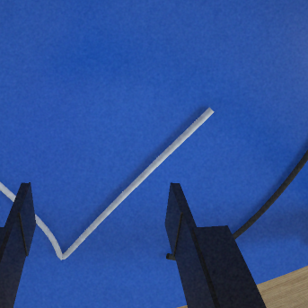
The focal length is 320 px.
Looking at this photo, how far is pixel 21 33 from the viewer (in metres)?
0.20

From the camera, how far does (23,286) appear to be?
0.32 metres

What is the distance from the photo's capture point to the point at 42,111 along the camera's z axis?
0.23m

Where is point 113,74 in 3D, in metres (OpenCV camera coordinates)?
(-0.029, -0.058, 0.226)

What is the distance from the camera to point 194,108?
0.25m

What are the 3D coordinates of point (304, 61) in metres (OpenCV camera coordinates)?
(0.133, -0.078, 0.250)

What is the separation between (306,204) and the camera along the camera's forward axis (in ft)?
1.10

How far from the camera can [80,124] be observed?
23.9cm

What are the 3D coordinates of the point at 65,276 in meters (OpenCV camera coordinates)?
(-0.093, 0.133, 0.318)

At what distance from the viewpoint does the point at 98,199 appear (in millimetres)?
276

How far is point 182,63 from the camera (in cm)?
23.2

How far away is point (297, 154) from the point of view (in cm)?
29.6
